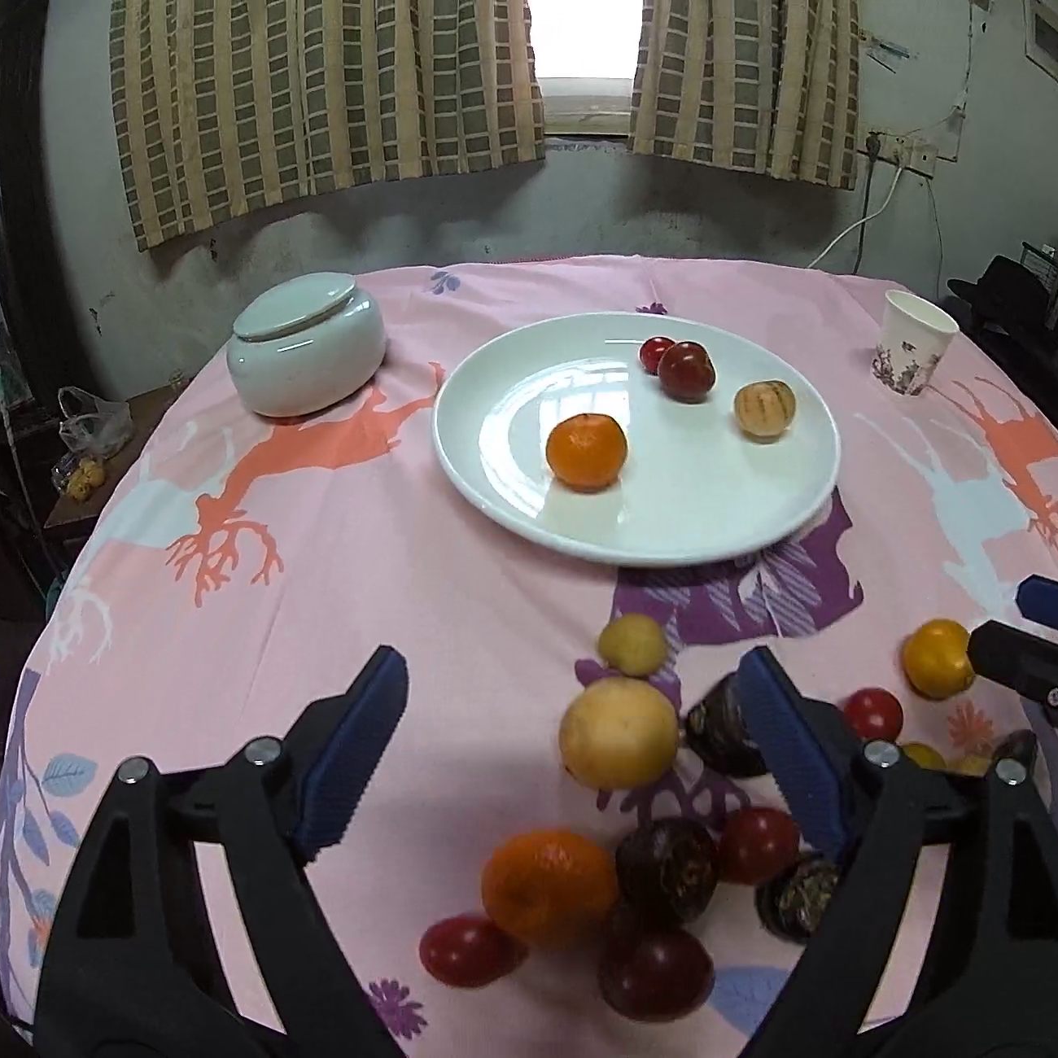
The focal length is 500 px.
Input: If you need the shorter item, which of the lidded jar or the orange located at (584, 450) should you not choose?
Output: the lidded jar
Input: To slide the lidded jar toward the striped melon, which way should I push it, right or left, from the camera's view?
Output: right
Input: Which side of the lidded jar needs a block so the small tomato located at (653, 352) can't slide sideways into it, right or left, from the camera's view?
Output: right
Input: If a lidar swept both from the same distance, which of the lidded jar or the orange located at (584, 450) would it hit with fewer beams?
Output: the orange
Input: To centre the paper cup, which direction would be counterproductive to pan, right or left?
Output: left
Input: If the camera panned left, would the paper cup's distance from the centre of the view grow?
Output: yes
